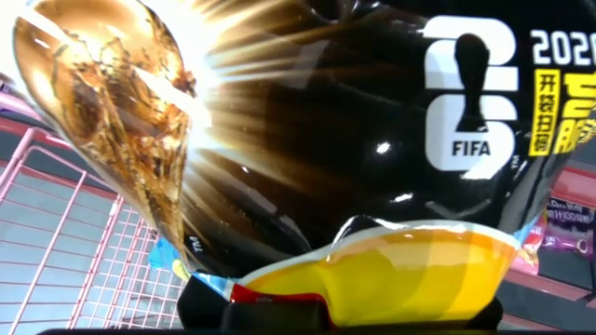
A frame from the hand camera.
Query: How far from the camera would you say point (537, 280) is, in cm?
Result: 69.6 cm
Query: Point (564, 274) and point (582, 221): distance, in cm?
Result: 13.6 cm
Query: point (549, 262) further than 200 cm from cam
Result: nope
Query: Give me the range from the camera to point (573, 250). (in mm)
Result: 705 mm
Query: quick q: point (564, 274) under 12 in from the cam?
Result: nope
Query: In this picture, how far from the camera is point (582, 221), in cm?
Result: 72.3 cm
